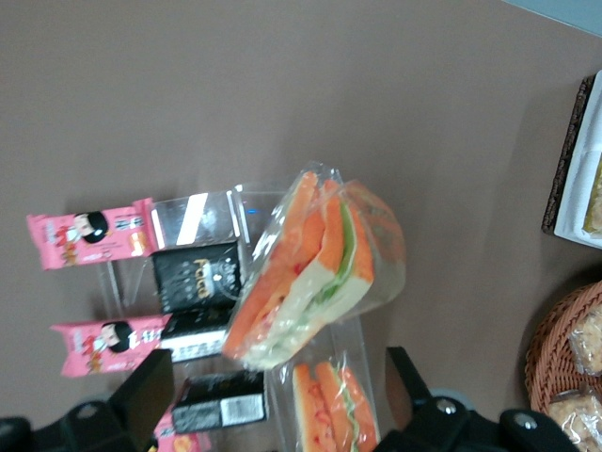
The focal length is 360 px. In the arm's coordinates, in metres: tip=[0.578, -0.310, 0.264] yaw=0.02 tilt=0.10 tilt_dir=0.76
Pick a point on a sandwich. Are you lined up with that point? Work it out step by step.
Sandwich: at (315, 273)
Going straight down, the gripper lands at: (281, 315)
Offset right in the image ≈ 0.018 m
Offset up in the image ≈ 0.029 m
Image right, in the arm's axes = (cos(yaw), sin(yaw)) = (cos(0.02), sin(0.02)) = (1.000, 0.020)
Image up, in the arm's axes = (-sin(yaw), cos(yaw)) = (-0.020, 1.000)
Move = offset right × image right + offset up × image up = 0.018 × (1.000, 0.020) + 0.029 × (-0.020, 1.000) = (0.017, 0.029) m
Target = tip + move = (0.578, -0.310) + (0.017, 0.029) = (0.595, -0.281) m
Length of the move = √(0.017² + 0.029²) = 0.034 m
Lined up (within 0.02 m)? 0.034 ≥ 0.02, so no
